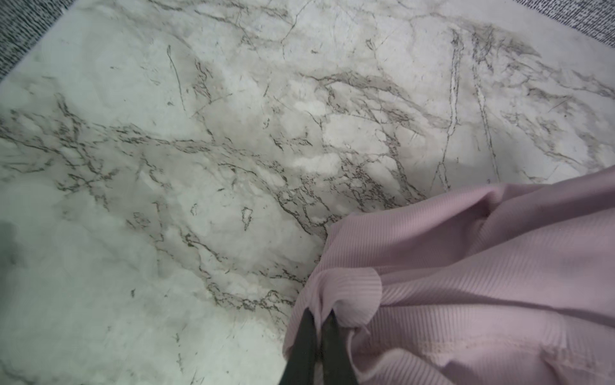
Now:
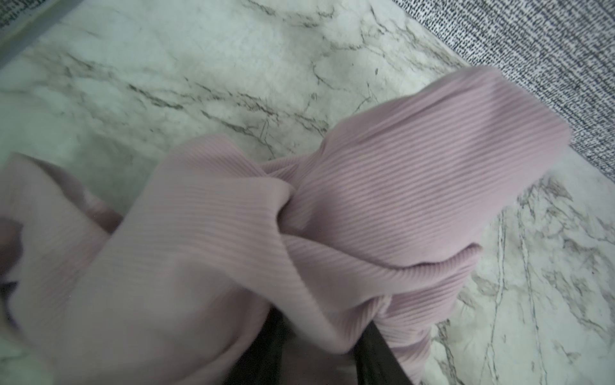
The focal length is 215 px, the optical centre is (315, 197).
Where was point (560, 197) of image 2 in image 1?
[525, 54]
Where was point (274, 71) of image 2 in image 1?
out of view
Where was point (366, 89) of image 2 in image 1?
out of view
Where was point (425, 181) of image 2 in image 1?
out of view
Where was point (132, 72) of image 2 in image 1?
out of view
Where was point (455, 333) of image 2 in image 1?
[406, 152]
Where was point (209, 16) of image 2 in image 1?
out of view
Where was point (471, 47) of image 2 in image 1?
out of view
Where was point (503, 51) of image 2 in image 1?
out of view
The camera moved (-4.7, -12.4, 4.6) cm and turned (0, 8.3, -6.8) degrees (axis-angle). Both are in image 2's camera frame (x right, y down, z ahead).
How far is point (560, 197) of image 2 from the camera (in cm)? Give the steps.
Same point in image 1: (525, 54)
Lens distortion: small, but non-square pixels can throw off triangulation
Estimated depth ≈ 22.9 cm
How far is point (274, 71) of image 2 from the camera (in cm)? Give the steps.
Same point in image 1: out of view, so can't triangulate
Estimated depth ≈ 15.7 cm
